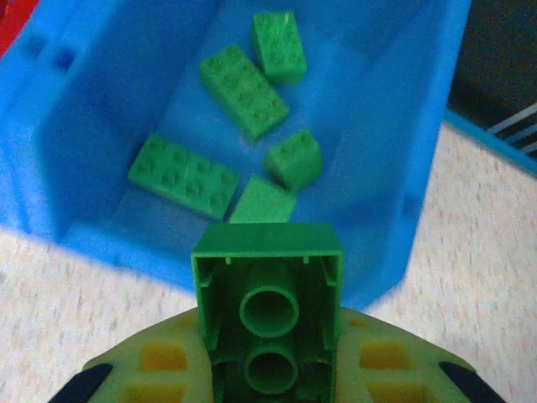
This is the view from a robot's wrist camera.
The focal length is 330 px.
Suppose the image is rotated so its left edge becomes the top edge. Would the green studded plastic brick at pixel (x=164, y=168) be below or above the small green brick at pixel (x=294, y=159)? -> above
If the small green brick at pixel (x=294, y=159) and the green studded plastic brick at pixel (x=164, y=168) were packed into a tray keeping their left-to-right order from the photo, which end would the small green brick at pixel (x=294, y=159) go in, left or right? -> right
